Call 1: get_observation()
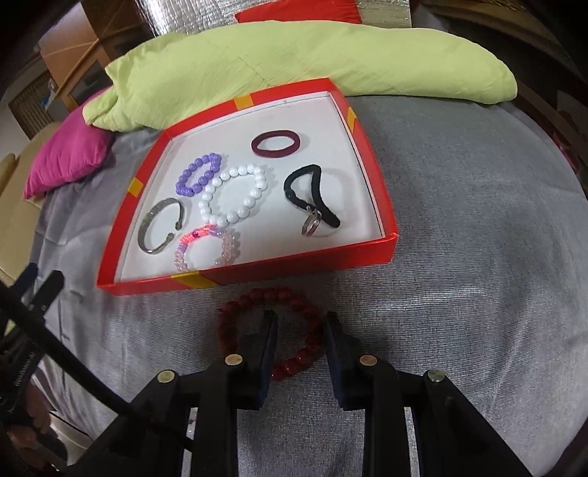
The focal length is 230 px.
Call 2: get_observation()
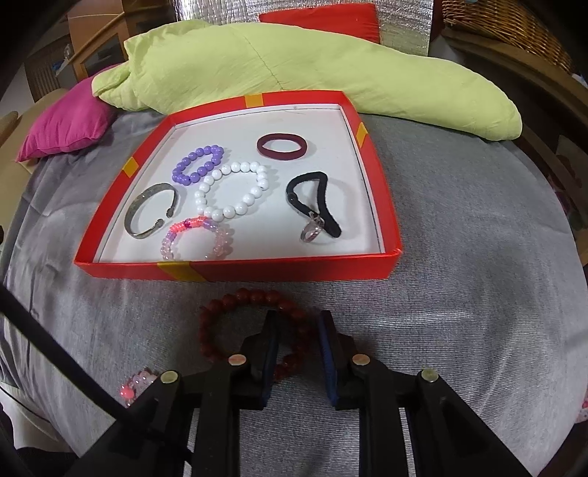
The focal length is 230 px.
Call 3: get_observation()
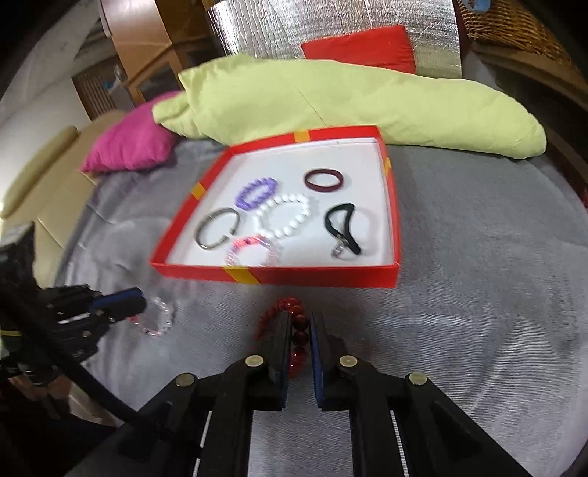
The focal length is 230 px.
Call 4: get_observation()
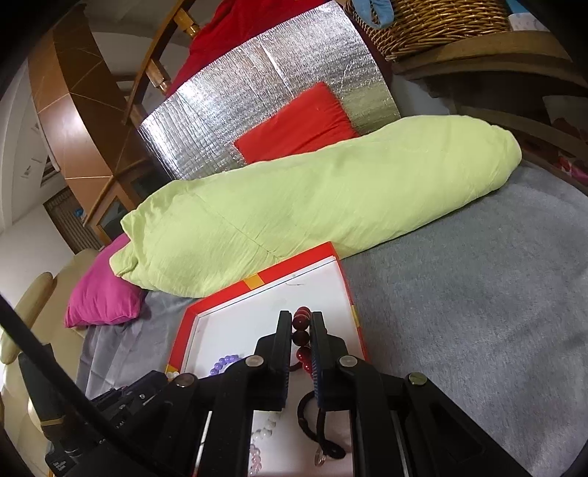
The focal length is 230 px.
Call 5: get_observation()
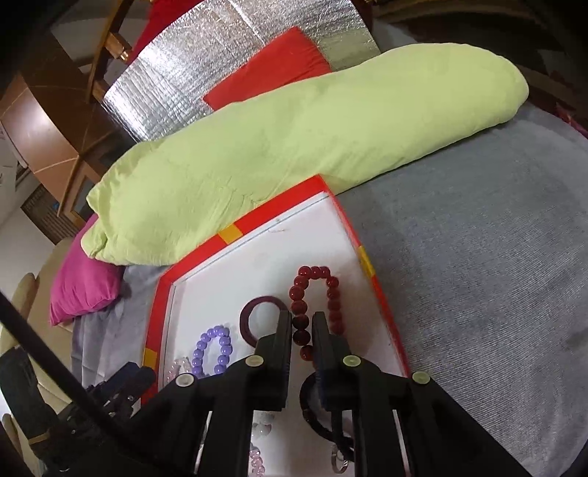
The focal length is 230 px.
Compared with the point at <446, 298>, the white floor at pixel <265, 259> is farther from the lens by 4.1 inches.
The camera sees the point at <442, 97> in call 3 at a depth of 8.9 inches.
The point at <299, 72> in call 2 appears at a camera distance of 9.5 inches.
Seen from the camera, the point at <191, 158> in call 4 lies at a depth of 32.7 inches.
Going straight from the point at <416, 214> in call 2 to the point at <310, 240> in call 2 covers 3.6 inches.
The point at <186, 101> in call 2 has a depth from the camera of 11.2 inches.
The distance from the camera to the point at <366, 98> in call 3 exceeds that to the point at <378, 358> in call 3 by 5.6 inches.
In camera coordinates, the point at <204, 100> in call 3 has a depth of 14.3 inches.
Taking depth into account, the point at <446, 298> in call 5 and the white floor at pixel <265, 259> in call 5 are 6.6 inches apart.
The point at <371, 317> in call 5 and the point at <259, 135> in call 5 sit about 8.6 inches from each other.
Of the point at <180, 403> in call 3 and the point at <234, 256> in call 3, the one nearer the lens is the point at <180, 403> in call 3.
